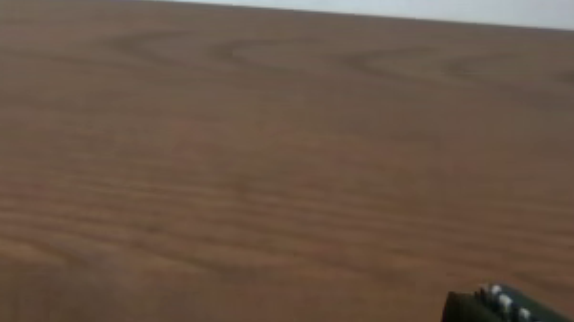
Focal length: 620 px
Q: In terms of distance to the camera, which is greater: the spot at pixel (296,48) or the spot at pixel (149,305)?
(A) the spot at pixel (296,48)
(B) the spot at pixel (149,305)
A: (A)
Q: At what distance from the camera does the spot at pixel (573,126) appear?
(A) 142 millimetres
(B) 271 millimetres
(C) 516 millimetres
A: (C)
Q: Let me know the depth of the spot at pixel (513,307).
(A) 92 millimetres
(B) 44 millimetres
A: (A)
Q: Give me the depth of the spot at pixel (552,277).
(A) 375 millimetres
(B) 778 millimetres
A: (A)
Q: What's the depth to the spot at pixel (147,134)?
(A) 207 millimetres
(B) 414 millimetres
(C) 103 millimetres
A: (B)
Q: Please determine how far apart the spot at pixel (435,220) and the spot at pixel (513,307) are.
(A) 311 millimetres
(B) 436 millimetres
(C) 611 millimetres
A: (A)
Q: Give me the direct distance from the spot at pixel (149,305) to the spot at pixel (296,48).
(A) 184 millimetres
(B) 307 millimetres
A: (B)
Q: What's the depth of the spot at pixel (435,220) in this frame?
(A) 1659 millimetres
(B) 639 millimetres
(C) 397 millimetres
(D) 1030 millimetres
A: (C)
